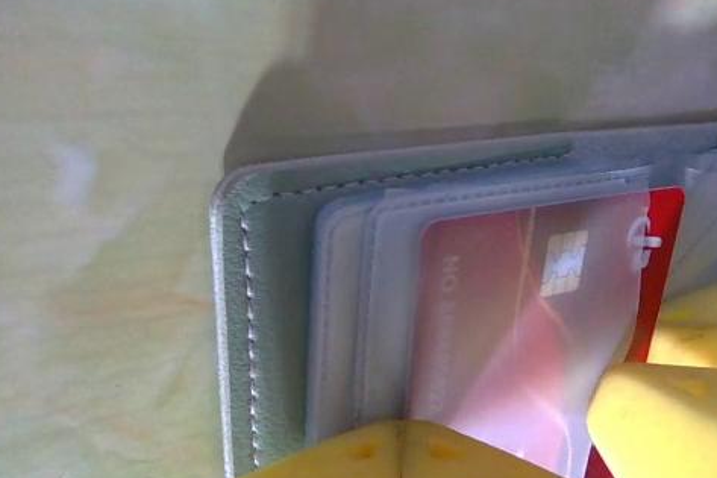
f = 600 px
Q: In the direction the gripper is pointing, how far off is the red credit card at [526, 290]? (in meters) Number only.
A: 0.010
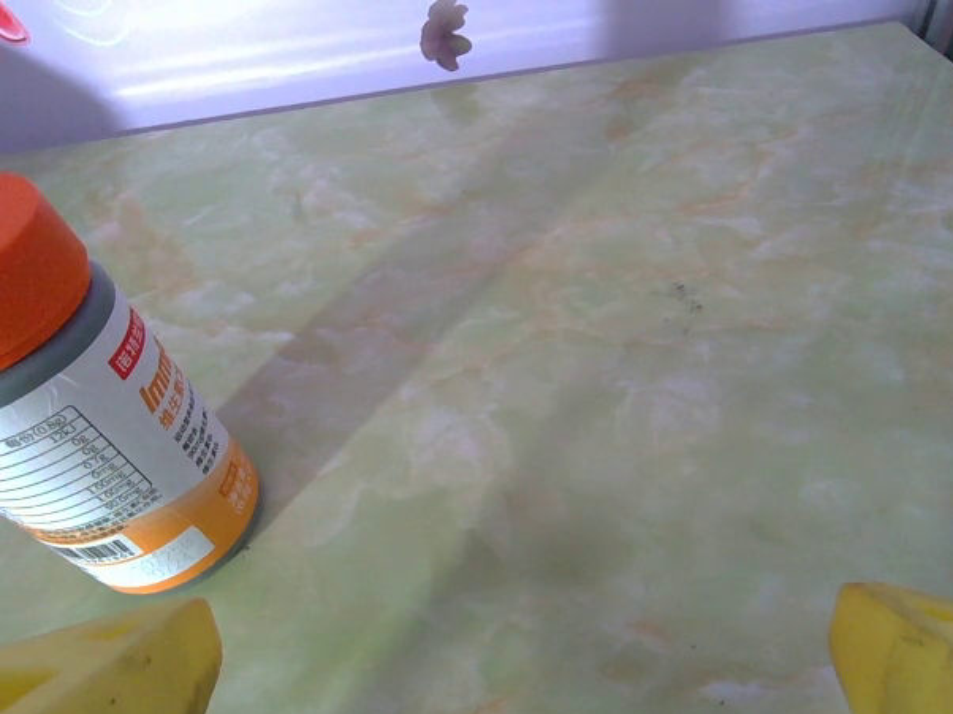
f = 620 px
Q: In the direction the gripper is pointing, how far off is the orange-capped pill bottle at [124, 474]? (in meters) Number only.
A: 0.052
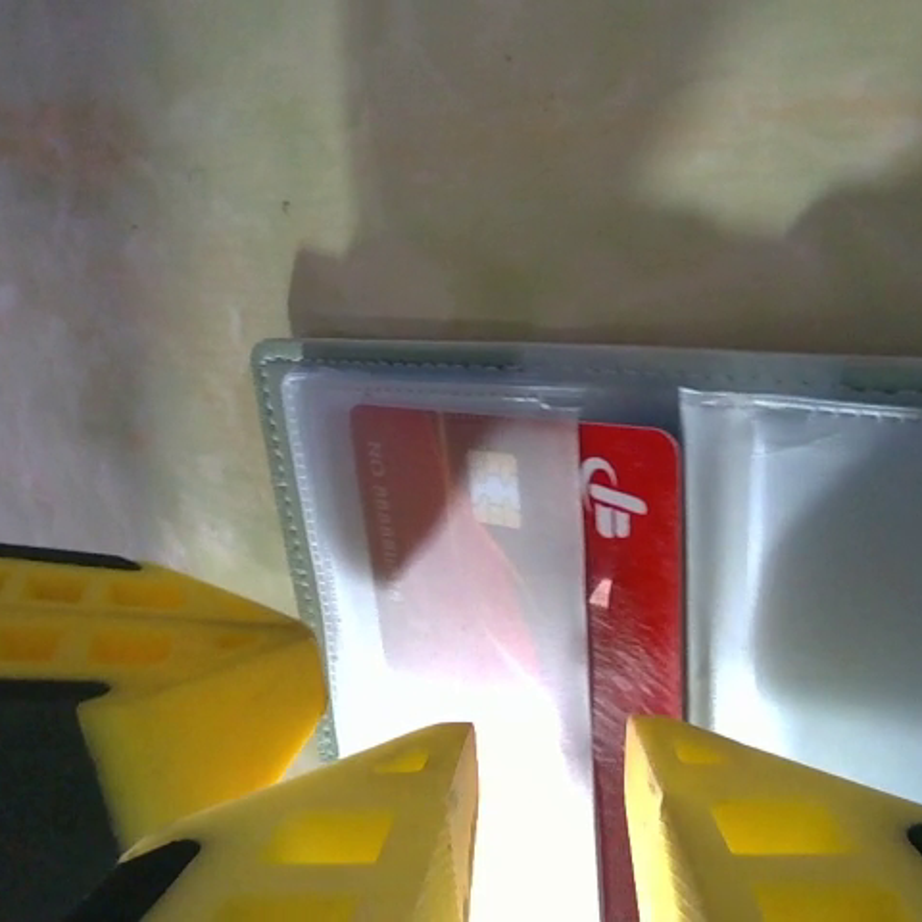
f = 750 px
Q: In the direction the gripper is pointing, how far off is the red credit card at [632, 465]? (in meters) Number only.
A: 0.012
